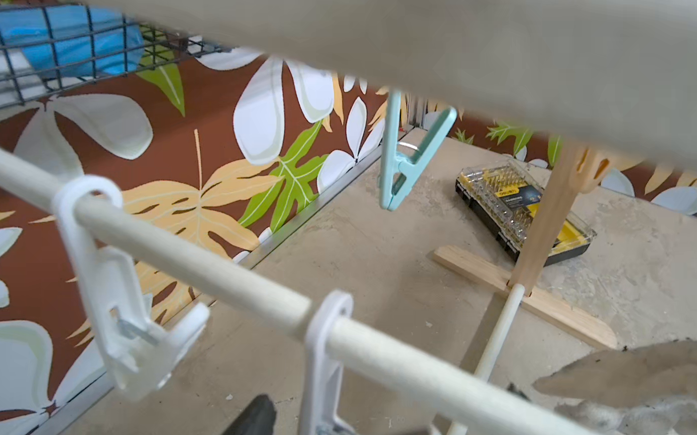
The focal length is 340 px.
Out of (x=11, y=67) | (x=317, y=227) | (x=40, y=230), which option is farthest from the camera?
(x=317, y=227)

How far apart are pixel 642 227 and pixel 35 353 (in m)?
0.75

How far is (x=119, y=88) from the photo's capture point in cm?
30.7

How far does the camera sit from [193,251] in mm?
81

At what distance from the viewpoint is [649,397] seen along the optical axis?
5.59 inches

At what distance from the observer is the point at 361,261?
451 millimetres

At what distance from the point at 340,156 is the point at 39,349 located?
1.410 ft

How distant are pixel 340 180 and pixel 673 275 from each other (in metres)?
0.52

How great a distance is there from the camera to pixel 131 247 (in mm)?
86

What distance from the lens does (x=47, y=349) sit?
0.34 metres

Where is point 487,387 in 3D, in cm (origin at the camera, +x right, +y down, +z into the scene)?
(2.5, 2.9, 5.9)

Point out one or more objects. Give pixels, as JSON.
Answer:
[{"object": "white clip", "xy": [331, 427]}]

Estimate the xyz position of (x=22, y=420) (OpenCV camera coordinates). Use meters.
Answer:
(-0.283, 0.169, 0.340)

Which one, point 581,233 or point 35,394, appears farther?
point 581,233

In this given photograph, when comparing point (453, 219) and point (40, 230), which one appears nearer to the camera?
point (40, 230)

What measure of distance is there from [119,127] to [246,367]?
23.5cm

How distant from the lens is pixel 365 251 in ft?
1.53

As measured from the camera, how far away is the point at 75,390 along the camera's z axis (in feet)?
1.21
